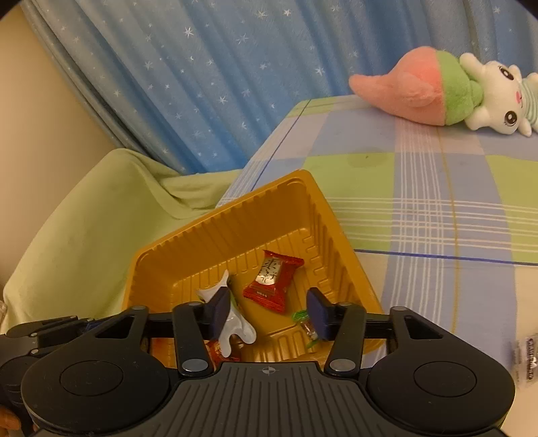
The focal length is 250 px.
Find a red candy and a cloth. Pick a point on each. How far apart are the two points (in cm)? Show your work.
Red candy: pixel (266, 290), depth ~ 25.1 cm
Cloth: pixel (129, 201), depth ~ 101.5 cm
Gap in the image plane ~ 65.3 cm
Depth gap = 101.5 - 25.1 = 76.4 cm
Straight-line distance = sqrt(gap in the image plane**2 + depth gap**2) = sqrt(65.3**2 + 76.4**2) = 100.5 cm
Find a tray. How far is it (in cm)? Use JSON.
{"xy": [288, 217], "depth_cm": 30.9}
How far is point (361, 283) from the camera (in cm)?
17.2
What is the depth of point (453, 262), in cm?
20.1
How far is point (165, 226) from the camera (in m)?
1.15
